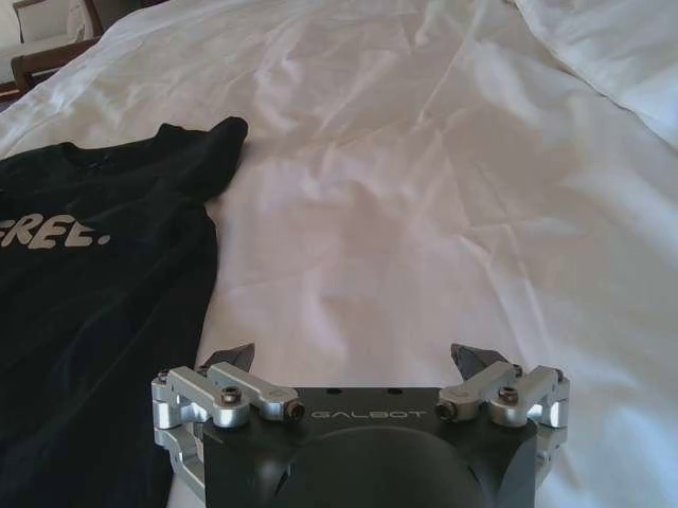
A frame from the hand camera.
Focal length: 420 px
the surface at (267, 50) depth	0.756 m
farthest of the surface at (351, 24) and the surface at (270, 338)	the surface at (351, 24)
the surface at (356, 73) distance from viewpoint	0.603 m
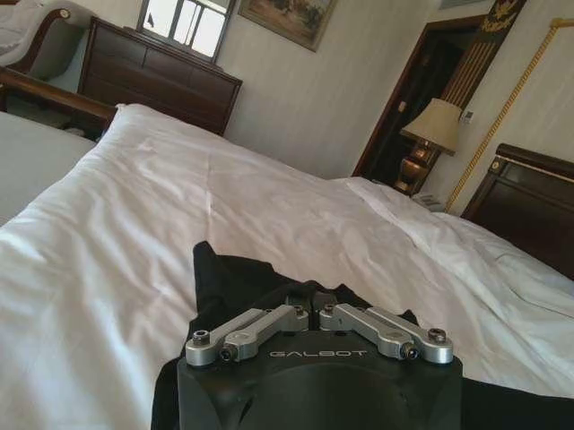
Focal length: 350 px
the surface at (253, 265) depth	0.618 m
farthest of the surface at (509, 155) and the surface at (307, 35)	the surface at (307, 35)
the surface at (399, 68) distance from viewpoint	3.707 m
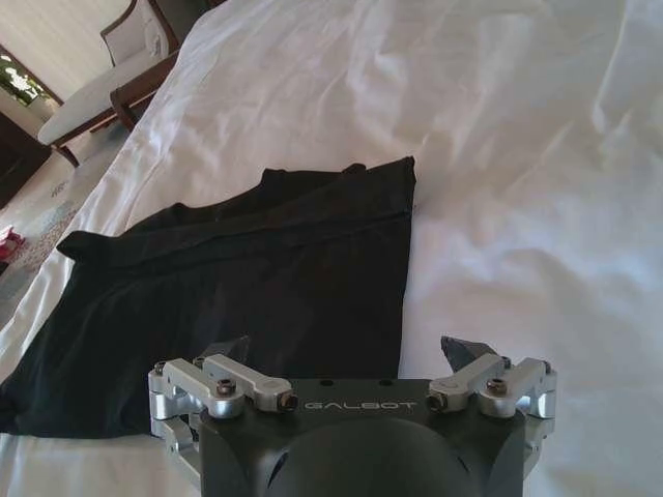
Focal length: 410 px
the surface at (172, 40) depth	2.698 m
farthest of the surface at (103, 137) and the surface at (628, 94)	the surface at (103, 137)
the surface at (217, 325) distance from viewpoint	0.380 m
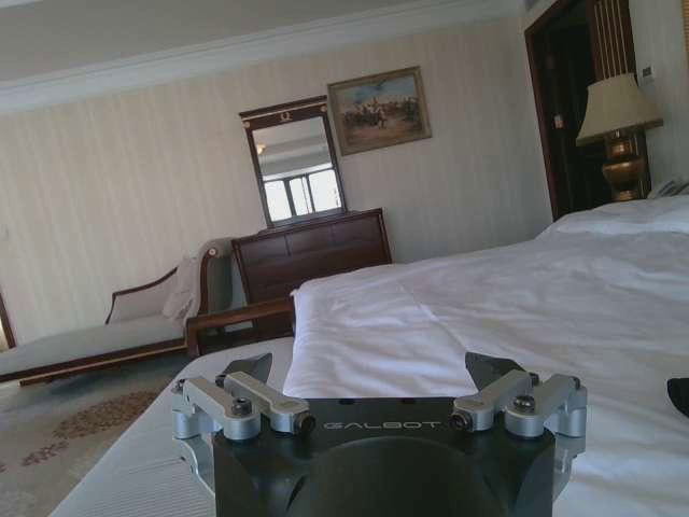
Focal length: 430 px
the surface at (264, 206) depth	3.585 m
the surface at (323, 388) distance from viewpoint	0.630 m
